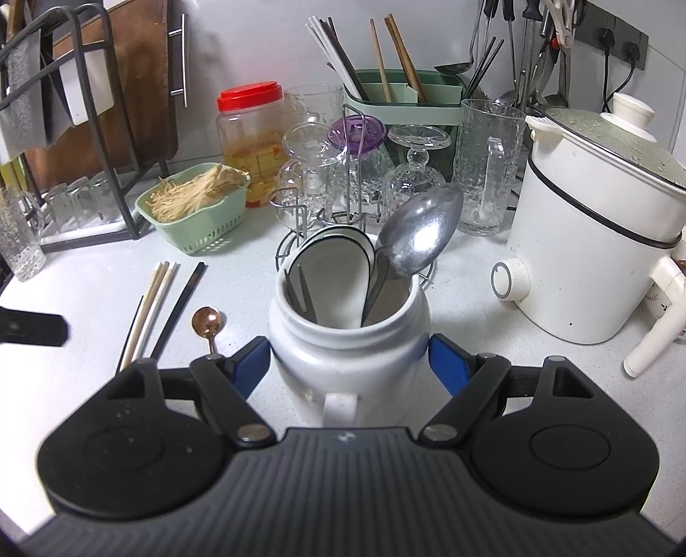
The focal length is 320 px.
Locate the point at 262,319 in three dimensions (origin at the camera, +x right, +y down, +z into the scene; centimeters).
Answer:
(-7.9, 5.0, 28.4)

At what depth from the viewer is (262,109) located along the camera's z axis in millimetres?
367

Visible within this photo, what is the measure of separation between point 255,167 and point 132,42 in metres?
0.307

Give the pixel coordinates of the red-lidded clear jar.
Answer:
[251, 137]

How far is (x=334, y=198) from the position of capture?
1.056 ft

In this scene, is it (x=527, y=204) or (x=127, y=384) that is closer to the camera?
(x=127, y=384)

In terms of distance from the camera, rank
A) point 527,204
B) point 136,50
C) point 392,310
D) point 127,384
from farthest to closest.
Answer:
point 136,50, point 527,204, point 392,310, point 127,384

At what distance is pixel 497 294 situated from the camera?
0.904 feet

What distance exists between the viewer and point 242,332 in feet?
0.893

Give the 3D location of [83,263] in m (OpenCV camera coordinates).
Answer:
(-0.400, -0.003, 0.356)

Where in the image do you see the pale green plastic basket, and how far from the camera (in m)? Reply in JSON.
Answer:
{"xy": [196, 209], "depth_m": 0.322}

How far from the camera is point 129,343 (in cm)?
25.2

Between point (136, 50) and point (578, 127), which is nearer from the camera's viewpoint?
point (578, 127)

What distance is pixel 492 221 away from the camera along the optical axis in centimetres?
34.6

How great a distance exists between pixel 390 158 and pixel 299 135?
0.329 feet

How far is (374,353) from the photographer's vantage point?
0.381 feet

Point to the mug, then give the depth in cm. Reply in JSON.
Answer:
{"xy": [349, 343], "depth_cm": 11.2}

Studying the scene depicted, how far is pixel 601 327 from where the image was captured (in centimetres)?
21.6

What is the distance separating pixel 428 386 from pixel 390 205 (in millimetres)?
185

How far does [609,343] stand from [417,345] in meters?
0.266
